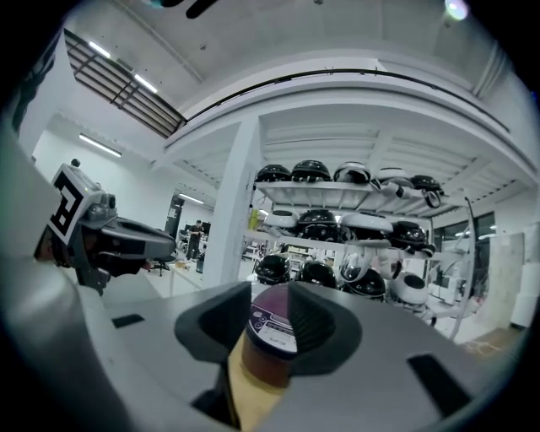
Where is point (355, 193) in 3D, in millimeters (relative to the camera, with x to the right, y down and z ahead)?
(679, -194, 895)

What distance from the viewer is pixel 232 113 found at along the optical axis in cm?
136.3

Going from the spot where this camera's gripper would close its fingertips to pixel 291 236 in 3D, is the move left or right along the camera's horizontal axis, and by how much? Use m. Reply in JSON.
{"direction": "right", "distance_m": 0.166}

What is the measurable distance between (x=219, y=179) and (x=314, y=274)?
11.508 feet

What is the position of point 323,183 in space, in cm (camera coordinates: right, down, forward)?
(38.1, -24.7, 85.7)

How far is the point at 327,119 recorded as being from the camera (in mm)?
1039

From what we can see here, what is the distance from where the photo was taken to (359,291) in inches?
27.68

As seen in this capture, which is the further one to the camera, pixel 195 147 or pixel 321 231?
pixel 195 147

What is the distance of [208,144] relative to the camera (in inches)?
67.79

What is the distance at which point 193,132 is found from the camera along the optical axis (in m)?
1.699

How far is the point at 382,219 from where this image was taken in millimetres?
633

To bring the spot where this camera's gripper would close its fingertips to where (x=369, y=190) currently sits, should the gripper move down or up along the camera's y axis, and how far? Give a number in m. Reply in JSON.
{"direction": "up", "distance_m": 0.241}

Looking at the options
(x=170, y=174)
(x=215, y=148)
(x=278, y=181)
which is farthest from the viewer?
(x=170, y=174)

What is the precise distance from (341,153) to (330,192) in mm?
1297

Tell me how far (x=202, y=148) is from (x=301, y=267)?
2245mm

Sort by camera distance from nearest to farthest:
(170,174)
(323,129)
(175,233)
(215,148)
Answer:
(323,129)
(215,148)
(170,174)
(175,233)

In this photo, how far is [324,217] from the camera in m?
0.856

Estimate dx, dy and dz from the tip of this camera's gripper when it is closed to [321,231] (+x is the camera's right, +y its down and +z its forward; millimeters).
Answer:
(341, 36, 684)

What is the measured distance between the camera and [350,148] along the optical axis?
5.300 ft

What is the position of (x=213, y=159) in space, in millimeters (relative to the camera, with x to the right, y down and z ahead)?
(-1241, -1296, 2516)

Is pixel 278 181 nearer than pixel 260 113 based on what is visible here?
Yes

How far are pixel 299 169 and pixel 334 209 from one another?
0.706m

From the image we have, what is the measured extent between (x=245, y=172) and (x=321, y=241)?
0.835 meters

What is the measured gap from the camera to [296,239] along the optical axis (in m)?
0.857

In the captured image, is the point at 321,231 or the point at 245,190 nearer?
the point at 321,231

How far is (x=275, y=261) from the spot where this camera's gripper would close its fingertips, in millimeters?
1071

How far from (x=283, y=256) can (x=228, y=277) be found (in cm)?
56.5
